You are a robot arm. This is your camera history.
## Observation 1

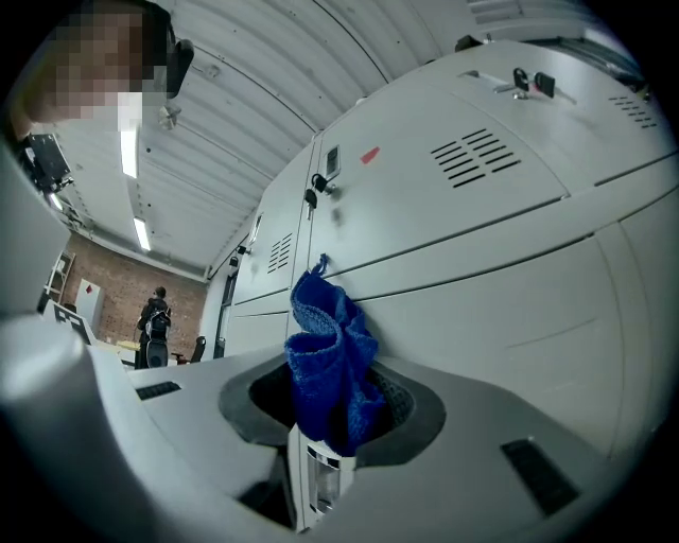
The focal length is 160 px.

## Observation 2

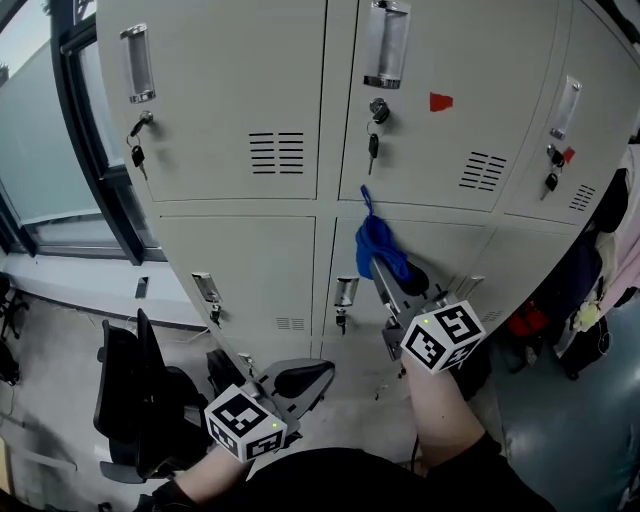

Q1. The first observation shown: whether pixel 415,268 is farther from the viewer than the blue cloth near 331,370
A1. Yes

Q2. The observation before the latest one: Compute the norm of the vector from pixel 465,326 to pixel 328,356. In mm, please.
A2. 83

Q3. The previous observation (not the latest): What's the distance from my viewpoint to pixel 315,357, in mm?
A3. 63

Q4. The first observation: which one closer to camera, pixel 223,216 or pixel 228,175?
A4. pixel 228,175

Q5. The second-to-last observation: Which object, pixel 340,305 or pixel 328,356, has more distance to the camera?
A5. pixel 340,305

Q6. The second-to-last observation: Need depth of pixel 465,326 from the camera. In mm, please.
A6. 80

